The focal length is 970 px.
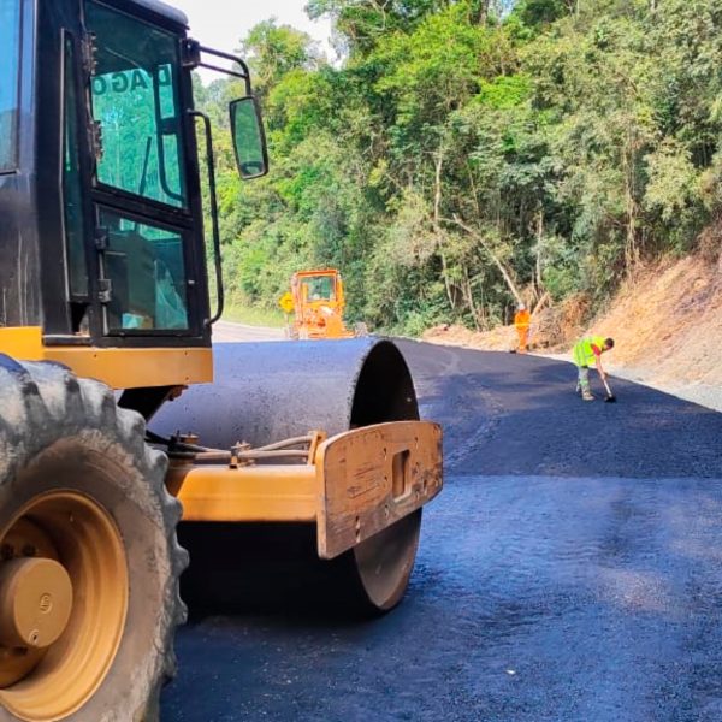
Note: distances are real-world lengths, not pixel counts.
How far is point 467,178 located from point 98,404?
33.8m

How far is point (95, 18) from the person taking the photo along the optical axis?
3.16 m

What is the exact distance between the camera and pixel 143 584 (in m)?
2.72

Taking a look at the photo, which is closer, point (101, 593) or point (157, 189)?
point (101, 593)

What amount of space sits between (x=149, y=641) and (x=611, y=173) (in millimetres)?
24082

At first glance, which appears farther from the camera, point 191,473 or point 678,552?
point 678,552

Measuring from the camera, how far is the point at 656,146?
23.2 meters

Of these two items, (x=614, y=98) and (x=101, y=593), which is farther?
(x=614, y=98)

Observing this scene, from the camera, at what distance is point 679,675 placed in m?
3.79

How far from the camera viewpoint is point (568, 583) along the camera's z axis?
513 centimetres

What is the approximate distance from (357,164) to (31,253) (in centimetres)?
3656

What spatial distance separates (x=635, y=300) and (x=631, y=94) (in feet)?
17.0

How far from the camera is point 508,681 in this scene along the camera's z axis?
3.78 metres

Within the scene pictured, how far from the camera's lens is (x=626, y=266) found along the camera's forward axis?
27.2 m

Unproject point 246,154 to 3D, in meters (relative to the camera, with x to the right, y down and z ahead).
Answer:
(-0.45, -0.81, 3.82)

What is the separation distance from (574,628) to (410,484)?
990 mm

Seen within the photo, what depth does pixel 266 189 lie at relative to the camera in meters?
56.7

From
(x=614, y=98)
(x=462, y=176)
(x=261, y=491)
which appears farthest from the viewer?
(x=462, y=176)

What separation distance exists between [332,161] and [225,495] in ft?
130

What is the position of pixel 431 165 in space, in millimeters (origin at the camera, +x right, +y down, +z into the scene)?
(2576, -7155, 35625)

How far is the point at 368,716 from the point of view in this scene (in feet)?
11.3

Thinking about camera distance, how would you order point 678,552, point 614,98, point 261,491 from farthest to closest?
point 614,98 → point 678,552 → point 261,491

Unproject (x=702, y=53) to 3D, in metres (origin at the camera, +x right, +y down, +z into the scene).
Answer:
(6.88, -6.20, 19.62)
